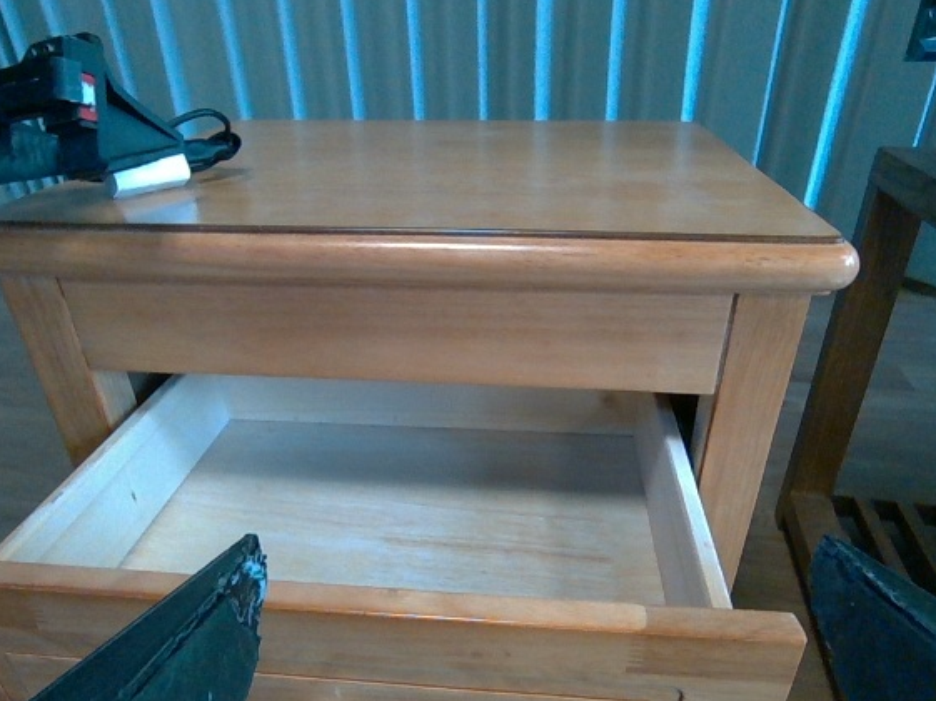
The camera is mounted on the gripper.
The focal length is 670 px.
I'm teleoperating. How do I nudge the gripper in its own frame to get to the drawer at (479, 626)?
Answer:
5 mm to the left, 121 mm down, 92 mm forward.
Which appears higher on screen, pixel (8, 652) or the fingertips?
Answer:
The fingertips.
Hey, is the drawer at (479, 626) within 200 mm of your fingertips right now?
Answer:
Yes.
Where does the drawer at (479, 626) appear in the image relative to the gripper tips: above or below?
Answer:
Below.
